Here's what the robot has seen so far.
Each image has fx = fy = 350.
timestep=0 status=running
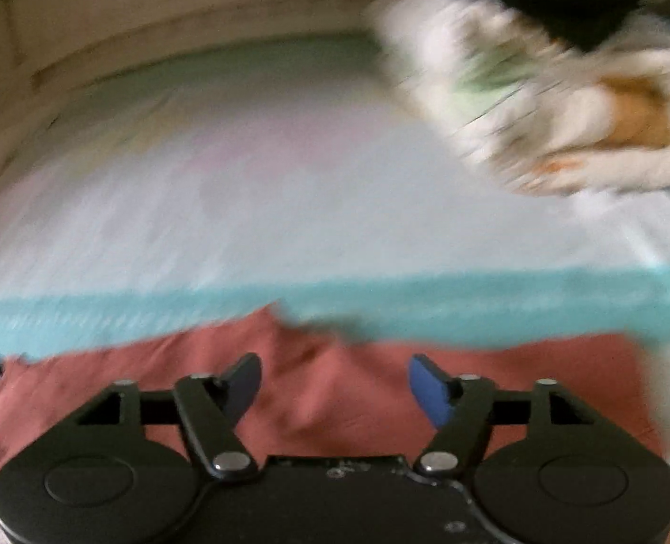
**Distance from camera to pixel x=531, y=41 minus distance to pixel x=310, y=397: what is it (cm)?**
Approx. 5.3cm

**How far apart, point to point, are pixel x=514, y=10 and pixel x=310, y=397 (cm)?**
Approx. 44.5cm

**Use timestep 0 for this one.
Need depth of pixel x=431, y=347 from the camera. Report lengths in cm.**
Approx. 27.9cm

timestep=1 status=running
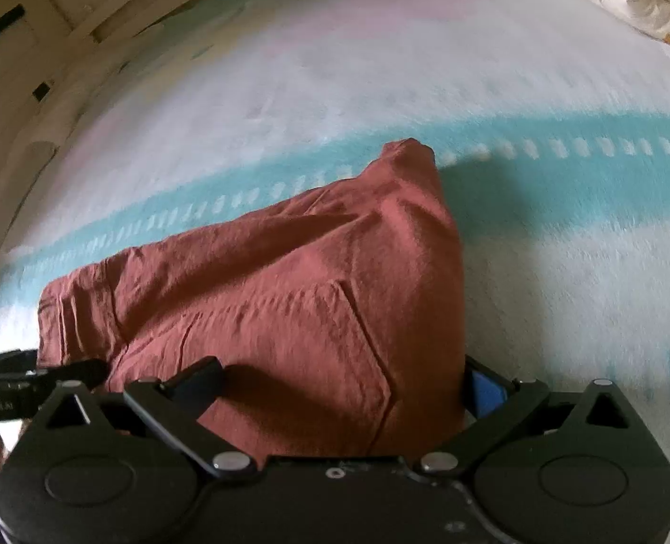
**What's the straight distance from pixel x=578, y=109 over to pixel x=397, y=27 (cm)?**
Approx. 24.6cm

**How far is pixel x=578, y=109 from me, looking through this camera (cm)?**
Approx. 19.5cm

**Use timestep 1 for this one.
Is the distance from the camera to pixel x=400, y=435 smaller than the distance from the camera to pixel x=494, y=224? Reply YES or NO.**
YES

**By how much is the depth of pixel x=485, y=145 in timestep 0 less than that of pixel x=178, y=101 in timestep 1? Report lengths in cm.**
9.4cm

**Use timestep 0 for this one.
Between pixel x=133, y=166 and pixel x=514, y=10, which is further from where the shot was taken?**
Pixel x=133, y=166

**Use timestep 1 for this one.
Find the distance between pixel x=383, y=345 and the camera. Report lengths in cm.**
Approx. 11.6cm

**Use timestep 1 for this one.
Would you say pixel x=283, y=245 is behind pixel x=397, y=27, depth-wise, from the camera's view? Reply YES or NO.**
NO

